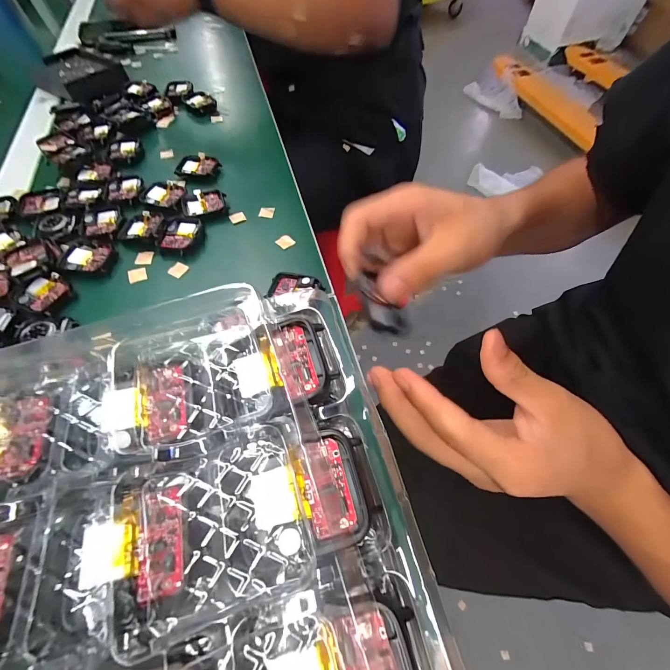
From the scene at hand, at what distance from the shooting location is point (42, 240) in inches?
11.43

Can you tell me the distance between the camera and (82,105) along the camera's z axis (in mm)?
422

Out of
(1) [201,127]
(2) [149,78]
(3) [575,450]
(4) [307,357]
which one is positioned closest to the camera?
(4) [307,357]

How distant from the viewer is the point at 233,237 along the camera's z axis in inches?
12.57

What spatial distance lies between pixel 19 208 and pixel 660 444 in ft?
2.141

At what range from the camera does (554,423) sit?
16.9cm

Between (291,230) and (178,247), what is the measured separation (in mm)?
111

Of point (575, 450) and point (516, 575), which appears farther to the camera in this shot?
point (516, 575)

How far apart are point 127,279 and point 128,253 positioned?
3.0 cm

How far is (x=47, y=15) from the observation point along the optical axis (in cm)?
127.4

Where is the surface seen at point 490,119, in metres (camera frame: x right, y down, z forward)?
(0.888, -1.232, 1.767)

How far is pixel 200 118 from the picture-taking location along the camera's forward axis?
0.424 m

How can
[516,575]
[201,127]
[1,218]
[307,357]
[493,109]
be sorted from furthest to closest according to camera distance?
[493,109]
[201,127]
[1,218]
[516,575]
[307,357]

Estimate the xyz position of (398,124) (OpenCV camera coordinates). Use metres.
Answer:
(0.121, -0.402, 0.592)

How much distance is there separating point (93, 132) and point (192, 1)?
0.685 feet

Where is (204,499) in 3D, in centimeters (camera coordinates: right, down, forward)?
(-4.1, 5.2, 9.8)

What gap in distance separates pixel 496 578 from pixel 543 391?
204 millimetres

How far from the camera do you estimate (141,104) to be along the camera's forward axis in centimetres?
42.9

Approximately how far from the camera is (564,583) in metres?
0.270

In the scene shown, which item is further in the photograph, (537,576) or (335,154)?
(335,154)

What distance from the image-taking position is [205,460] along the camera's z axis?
105mm

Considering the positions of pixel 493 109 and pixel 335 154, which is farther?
pixel 493 109

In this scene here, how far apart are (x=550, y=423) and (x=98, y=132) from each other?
56.8 centimetres
